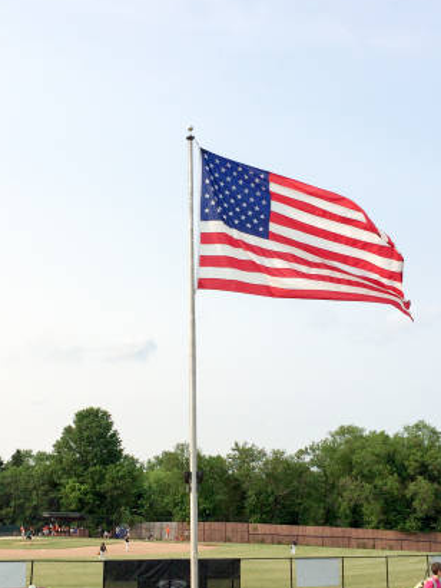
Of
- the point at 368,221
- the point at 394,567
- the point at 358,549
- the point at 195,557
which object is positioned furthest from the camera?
the point at 358,549

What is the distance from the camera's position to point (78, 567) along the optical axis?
4470 centimetres

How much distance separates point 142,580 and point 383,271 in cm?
1305

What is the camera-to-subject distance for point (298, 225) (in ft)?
56.5

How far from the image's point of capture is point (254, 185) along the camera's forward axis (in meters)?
16.9

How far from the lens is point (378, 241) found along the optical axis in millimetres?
17994

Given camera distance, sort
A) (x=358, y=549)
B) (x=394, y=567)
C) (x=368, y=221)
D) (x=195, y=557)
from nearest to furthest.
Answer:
(x=195, y=557) < (x=368, y=221) < (x=394, y=567) < (x=358, y=549)

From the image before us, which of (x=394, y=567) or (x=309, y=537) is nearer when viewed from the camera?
(x=394, y=567)

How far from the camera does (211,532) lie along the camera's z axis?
78.7 m

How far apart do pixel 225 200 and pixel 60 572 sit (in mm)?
30862

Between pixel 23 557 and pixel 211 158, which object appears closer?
pixel 211 158

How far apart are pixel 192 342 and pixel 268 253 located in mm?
2732

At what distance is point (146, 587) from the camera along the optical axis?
23.4m

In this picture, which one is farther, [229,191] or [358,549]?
[358,549]

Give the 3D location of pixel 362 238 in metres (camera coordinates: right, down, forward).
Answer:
(3.43, -1.33, 17.82)

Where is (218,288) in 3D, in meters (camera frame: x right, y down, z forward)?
(-0.05, -0.11, 15.62)

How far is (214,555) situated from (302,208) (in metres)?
41.7

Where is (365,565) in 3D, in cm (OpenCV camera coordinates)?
(948, 1768, 4728)

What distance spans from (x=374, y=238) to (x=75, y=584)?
80.7ft

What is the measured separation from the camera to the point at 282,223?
16994 millimetres

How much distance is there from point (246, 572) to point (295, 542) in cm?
3211

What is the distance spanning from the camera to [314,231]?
17.3 metres

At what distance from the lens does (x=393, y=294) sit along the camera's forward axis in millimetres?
17780
